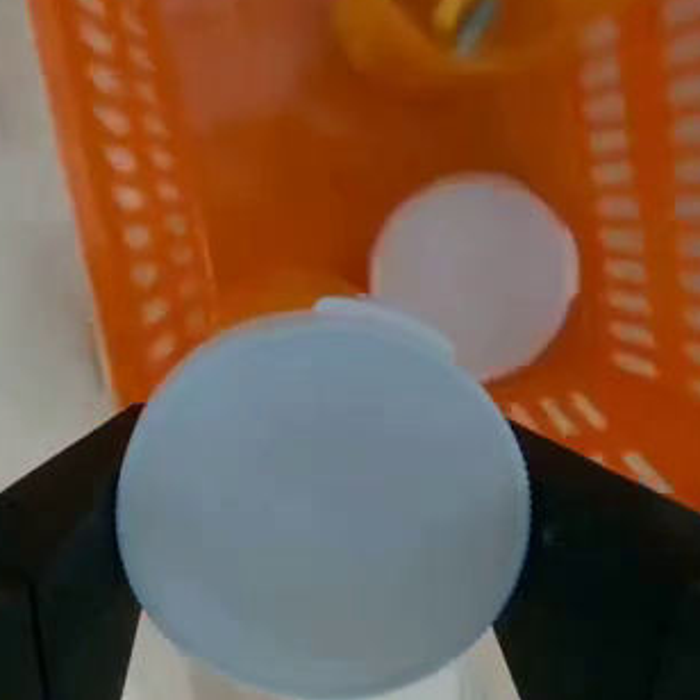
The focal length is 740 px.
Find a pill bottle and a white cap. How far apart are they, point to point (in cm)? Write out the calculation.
Pill bottle: at (321, 496), depth ≈ 7.9 cm
White cap: at (473, 267), depth ≈ 16.2 cm
Offset in the image plane ≈ 5.1 cm
Depth offset = 16.2 - 7.9 = 8.3 cm
Distance = √(offset in the image plane² + depth offset²) = √(5.1² + 8.3²) = 9.7 cm
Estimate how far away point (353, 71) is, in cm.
16.2
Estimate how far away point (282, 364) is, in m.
0.08
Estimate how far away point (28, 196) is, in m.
0.17
